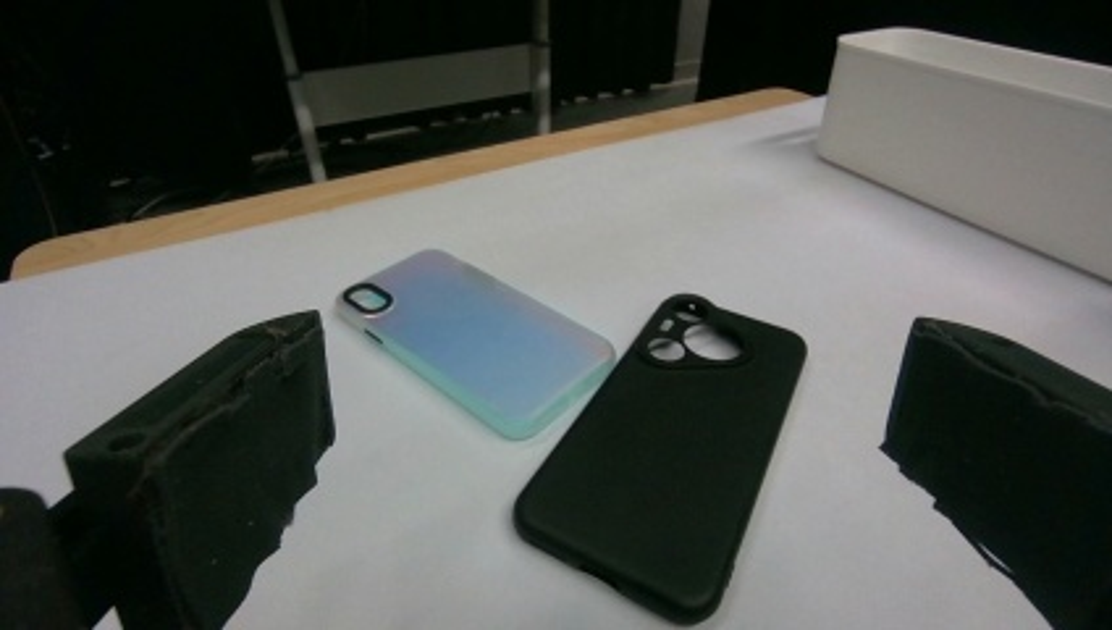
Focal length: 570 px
> Estimate the distance between the camera and the long white tray.
Looks like 37.9 cm.
> Planning a pinch grasp: is the black case near (670, 447) narrower than the 4 cm finger gap? True or false?
False
> Of the two, the black case near (670, 447) and the pink-and-blue gradient case near (478, 339), which one is farther back?
The pink-and-blue gradient case is farther.
